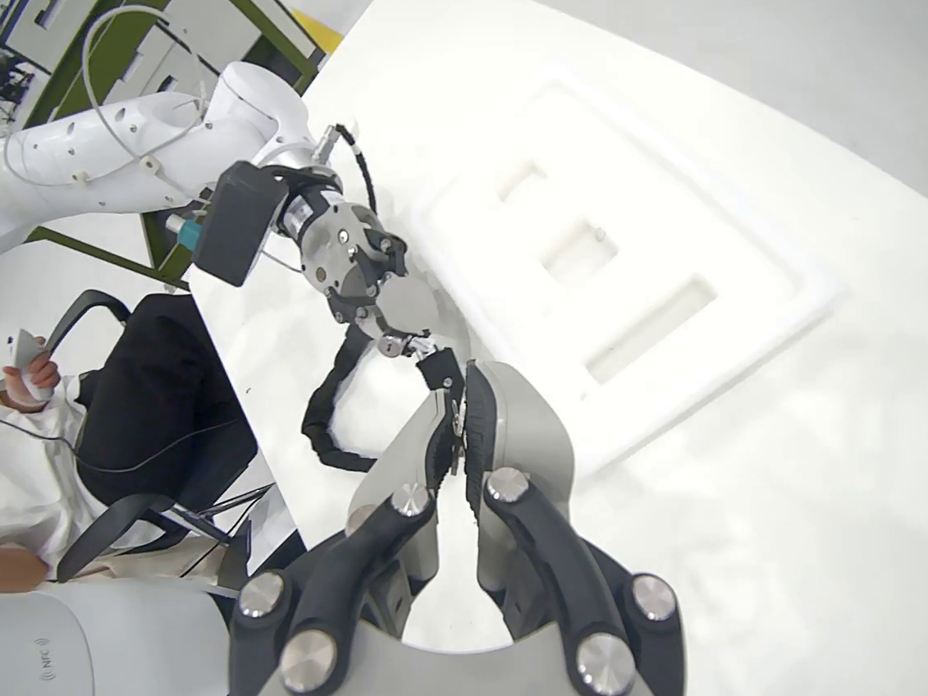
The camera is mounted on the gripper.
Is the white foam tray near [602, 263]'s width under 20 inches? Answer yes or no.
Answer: yes
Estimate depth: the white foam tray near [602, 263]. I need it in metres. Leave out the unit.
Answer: 0.310
